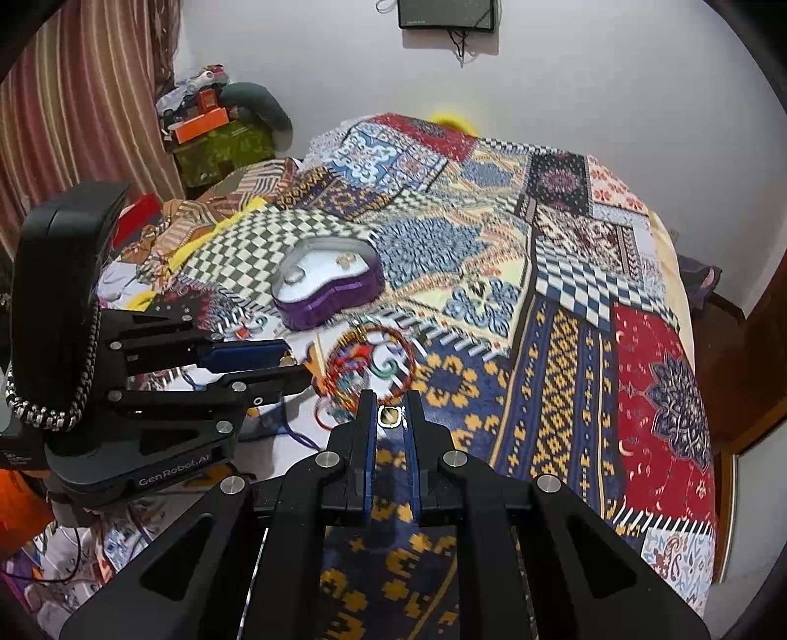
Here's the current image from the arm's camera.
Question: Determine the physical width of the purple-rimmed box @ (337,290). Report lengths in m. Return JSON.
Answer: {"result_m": 0.100}

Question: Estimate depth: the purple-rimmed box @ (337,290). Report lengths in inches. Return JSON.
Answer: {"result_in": 9.9}

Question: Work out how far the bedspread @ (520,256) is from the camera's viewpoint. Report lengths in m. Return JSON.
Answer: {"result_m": 0.255}

